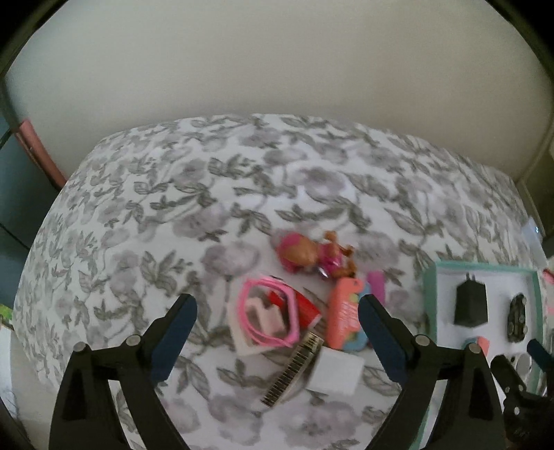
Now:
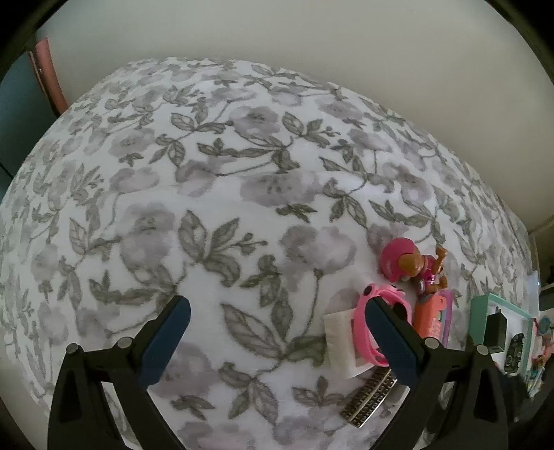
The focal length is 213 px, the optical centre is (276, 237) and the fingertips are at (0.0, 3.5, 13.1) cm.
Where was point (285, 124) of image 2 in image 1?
[209, 168]
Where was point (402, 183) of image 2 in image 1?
[307, 185]
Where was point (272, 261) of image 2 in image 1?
[195, 274]
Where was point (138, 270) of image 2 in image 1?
[120, 295]
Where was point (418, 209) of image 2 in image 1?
[333, 201]
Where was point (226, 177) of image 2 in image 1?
[166, 223]
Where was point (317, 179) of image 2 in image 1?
[224, 207]
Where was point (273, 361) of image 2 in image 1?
[200, 347]
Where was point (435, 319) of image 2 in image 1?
[347, 302]
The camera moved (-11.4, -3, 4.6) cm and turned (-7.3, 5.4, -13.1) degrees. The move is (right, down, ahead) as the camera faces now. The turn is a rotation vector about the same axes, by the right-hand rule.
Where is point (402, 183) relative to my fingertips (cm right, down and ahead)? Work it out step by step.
Same point in image 1: (307, 185)
Lens distortion: too large to triangulate
Depth: about 21.8 cm
Right of the camera: about 15.1 cm
Down from the camera: about -6.5 cm
From the fingertips = (right, down, depth) - fingertips = (15.1, -6.5, 21.8) - (0.0, 3.5, 13.1) = (15.1, -10.0, 8.7) cm
If I closed now, would that point be between the fingertips? no
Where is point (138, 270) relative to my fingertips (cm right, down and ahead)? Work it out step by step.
Same point in image 1: (120, 295)
Lens distortion: too large to triangulate
Depth: about 15.5 cm
Right of the camera: about -11.9 cm
Down from the camera: about 2.8 cm
From the fingertips = (right, down, depth) - fingertips = (-11.9, 2.8, 15.5) - (0.0, 3.5, 13.1) = (-11.9, -0.7, 2.4) cm
If I closed now, would that point be between the fingertips? no
